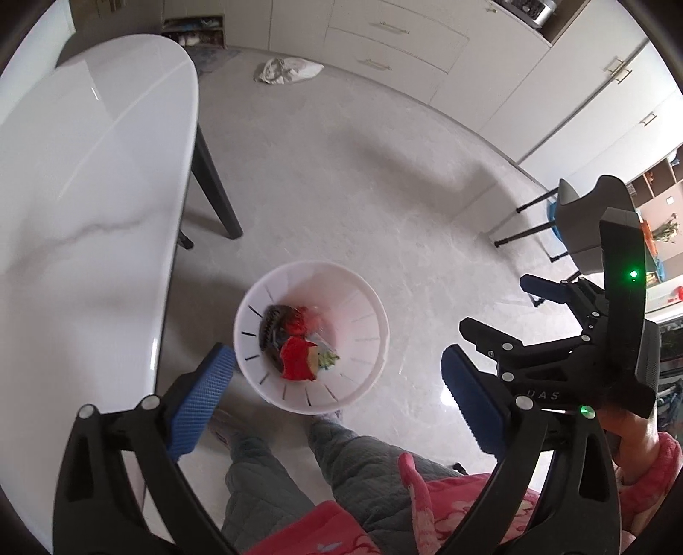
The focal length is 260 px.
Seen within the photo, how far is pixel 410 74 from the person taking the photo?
4.015 feet

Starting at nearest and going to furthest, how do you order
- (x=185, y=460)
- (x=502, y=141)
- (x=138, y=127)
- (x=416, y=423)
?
(x=138, y=127), (x=185, y=460), (x=416, y=423), (x=502, y=141)

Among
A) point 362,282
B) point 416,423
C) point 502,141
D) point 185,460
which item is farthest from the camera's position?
point 502,141

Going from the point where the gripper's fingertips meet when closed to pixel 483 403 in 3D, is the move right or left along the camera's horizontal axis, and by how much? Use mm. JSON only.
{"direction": "right", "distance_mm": 51}

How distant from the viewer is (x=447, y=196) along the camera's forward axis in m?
1.231

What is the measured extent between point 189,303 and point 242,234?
0.328 m

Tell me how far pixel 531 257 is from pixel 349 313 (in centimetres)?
135.4

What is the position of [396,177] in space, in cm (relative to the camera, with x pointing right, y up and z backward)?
(28.4, 48.8, -118.4)

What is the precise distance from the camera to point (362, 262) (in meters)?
1.026

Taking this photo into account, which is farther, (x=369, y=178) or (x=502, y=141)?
(x=502, y=141)

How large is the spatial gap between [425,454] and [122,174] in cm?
122.4

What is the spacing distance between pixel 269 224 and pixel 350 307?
56.1 centimetres

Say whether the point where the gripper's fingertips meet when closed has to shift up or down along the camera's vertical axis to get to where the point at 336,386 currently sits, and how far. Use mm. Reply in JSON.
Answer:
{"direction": "down", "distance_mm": 170}

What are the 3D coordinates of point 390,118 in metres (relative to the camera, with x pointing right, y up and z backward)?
(0.310, 0.929, -1.311)

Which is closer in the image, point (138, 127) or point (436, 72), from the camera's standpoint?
point (138, 127)

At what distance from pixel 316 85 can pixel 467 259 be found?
4.289 feet

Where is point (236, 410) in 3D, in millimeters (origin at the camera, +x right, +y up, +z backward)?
(-347, -452, -779)

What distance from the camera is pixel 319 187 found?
1.074 m

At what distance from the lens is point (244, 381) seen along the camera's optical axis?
815 millimetres

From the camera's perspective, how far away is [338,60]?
127.4cm

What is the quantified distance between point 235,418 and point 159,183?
2.713ft

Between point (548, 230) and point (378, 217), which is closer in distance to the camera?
point (378, 217)

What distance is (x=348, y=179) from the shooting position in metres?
1.120

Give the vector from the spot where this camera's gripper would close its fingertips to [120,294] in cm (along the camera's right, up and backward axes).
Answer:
(-16.7, 2.3, -2.3)

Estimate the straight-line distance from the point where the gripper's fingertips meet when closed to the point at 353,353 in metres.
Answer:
0.483

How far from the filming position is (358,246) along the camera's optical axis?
1041 mm

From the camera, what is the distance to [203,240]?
90.5 cm
